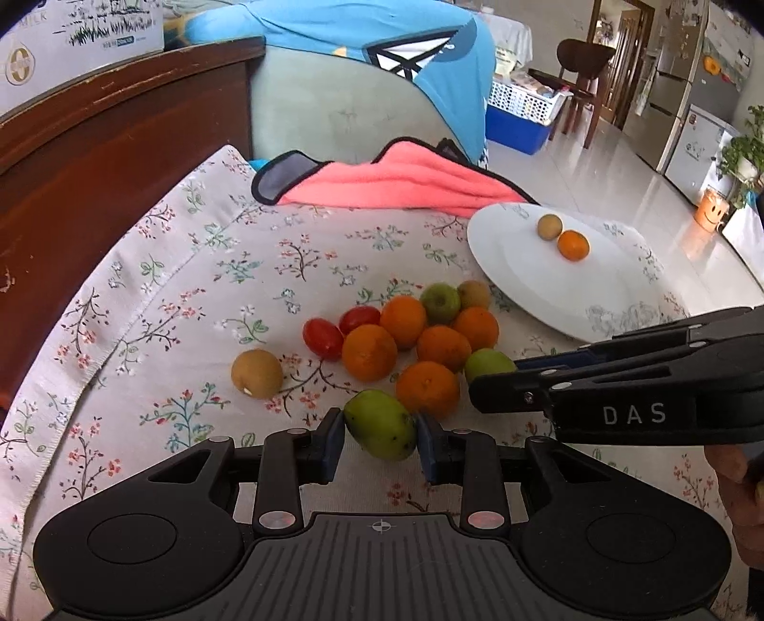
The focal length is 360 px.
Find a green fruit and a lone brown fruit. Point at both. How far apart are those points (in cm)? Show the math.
Green fruit: pixel (380, 430), depth ~ 13.8 cm
Lone brown fruit: pixel (256, 373), depth ~ 17.9 cm
Gap in the image plane ~ 6.8 cm
Depth gap = 17.9 - 13.8 = 4.1 cm
Distance = sqrt(gap in the image plane**2 + depth gap**2) = sqrt(6.8**2 + 4.1**2) = 7.9 cm
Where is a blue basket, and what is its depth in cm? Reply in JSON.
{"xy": [517, 119], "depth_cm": 144.6}
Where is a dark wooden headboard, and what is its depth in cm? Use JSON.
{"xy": [110, 158], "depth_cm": 19.8}
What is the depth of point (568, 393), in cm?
9.9
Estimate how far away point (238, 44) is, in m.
0.279
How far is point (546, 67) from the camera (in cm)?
236.0
